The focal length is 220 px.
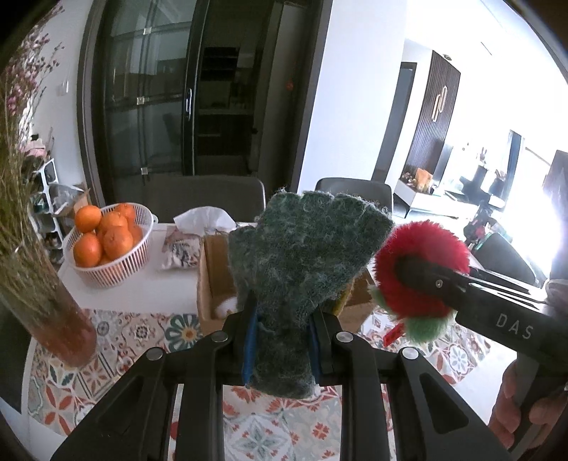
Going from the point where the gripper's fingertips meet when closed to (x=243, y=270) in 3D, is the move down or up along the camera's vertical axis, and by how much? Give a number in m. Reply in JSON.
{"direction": "up", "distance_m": 0.018}

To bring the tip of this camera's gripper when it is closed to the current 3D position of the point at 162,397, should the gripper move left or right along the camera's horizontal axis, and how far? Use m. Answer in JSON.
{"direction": "left", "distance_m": 0.040}

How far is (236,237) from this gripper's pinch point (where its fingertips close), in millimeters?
47

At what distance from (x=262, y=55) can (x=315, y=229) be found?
158.7 cm

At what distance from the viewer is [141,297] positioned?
1.218 feet

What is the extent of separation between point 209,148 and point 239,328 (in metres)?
3.28

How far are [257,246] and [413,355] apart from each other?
0.315ft

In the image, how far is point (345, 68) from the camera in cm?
101.7

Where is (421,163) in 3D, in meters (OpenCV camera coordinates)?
(1.960, -1.090, 2.457)

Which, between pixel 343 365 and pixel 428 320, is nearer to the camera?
pixel 343 365

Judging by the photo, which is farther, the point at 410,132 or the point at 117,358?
the point at 410,132

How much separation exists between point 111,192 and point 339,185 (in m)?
1.63

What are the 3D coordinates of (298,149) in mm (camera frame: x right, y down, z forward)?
(113, -605, 1344)

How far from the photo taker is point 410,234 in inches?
5.05

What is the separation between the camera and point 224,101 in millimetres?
2784

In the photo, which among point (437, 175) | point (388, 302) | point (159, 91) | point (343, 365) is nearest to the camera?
point (343, 365)

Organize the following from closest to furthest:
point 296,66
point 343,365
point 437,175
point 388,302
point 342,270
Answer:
point 343,365
point 342,270
point 388,302
point 296,66
point 437,175

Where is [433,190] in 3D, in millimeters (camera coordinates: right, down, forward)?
(2054, -689, 2378)

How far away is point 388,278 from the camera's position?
133 millimetres

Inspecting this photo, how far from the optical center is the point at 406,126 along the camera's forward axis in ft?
7.45

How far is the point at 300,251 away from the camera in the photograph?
114mm

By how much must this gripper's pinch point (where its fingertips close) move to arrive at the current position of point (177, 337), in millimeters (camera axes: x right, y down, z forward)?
(-183, 135, 197)

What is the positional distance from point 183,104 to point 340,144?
1080 mm

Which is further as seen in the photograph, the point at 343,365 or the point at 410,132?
the point at 410,132

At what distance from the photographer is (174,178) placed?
1.816ft

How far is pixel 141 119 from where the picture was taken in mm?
1049

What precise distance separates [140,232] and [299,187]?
123.5 centimetres
